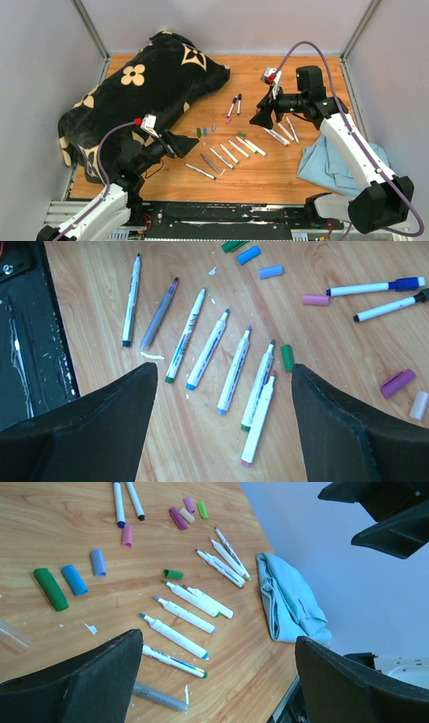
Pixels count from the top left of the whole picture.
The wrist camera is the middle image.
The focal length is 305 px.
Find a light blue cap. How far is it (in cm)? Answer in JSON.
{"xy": [270, 272], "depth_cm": 38.6}
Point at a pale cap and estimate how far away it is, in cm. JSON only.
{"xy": [418, 405], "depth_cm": 32.3}
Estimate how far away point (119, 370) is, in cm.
39.9
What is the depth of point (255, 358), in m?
0.373
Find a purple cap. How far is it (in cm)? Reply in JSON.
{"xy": [398, 383], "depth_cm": 33.0}
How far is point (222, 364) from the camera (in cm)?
37.8
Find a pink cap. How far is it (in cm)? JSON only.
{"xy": [316, 299], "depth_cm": 36.7}
